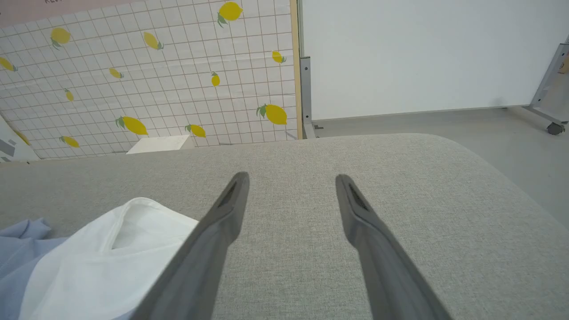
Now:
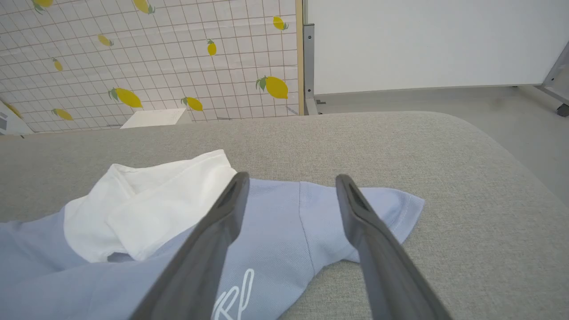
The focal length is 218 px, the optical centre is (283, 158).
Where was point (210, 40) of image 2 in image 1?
[213, 72]
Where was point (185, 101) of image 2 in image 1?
[189, 128]
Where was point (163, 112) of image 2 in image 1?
[167, 138]
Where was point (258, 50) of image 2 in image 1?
[259, 80]
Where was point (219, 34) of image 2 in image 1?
[222, 67]
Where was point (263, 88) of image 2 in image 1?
[263, 115]
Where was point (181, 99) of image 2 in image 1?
[185, 127]
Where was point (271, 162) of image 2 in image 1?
[271, 181]
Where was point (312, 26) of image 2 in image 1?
[308, 58]
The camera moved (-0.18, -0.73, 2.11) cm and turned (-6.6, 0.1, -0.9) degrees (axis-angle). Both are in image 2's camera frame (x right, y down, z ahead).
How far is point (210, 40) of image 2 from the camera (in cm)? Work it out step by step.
Same point in image 1: (213, 72)
Lens distortion: small
Without the rotation = (213, 72) rotated by (6.6, -0.1, 0.9) degrees = (210, 40)
Parallax in x = 210 − 210 = 0 px, too small to triangulate
Depth ≈ 69.1 cm
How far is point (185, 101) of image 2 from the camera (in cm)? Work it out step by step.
Same point in image 1: (189, 128)
Lens distortion: small
Without the rotation = (189, 128) rotated by (6.6, -0.1, 0.9) degrees = (187, 100)
Parallax in x = 187 − 185 = 2 px, too small to triangulate
Depth ≈ 84.0 cm
